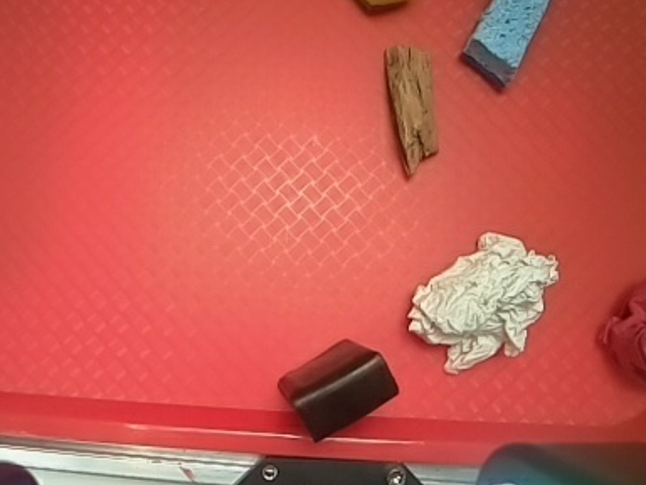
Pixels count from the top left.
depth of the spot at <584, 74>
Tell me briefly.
Estimated at 31.3 centimetres.
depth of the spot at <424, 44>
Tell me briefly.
Estimated at 30.6 centimetres.
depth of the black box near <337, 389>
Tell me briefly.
Estimated at 22.7 centimetres.
